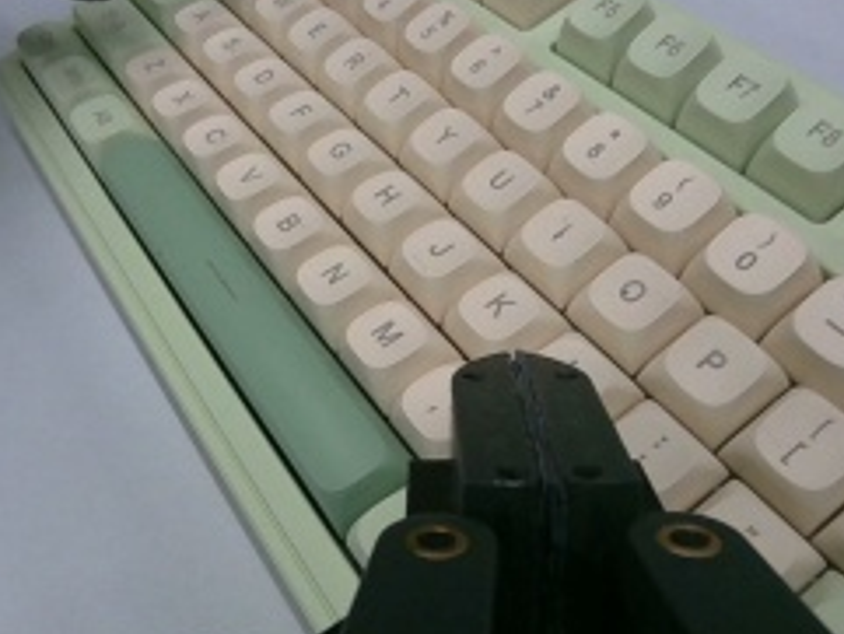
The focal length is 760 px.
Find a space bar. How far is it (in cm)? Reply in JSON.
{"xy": [337, 443], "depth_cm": 12.8}
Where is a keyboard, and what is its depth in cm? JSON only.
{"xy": [414, 159], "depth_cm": 16.8}
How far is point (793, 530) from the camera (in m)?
0.111
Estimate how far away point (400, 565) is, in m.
0.068
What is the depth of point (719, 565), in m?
0.065
